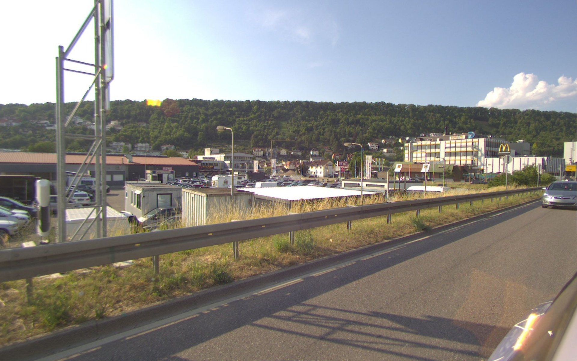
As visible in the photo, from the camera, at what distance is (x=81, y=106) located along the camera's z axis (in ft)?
13.8

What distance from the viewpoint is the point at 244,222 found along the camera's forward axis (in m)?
7.61

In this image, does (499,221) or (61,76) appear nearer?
(61,76)

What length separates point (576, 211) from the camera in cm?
1320

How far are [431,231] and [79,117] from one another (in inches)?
333

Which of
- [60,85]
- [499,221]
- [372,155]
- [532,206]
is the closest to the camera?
[60,85]

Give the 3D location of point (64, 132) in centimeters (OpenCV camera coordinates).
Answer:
(-337, -66, 457)

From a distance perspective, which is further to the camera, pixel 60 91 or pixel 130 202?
pixel 130 202

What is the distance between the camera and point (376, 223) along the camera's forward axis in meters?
8.22

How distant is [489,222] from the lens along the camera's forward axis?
10.2 meters

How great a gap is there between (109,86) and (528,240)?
931cm

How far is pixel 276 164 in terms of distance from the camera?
248ft

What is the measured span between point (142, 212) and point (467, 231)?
19171 millimetres

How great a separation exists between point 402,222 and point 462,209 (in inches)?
203

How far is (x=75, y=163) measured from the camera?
76391 mm

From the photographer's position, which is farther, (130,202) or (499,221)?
(130,202)

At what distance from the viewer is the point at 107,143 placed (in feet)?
14.4

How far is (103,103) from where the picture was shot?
14.5 ft

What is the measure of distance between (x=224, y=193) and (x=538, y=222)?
1166cm

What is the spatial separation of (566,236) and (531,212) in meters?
6.60

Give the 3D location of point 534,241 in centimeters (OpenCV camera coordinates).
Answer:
(594, 147, 709)

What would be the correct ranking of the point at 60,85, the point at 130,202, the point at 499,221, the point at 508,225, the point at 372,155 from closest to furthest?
the point at 60,85 → the point at 508,225 → the point at 499,221 → the point at 130,202 → the point at 372,155

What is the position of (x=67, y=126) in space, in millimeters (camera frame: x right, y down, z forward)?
(-3333, -748, 4585)
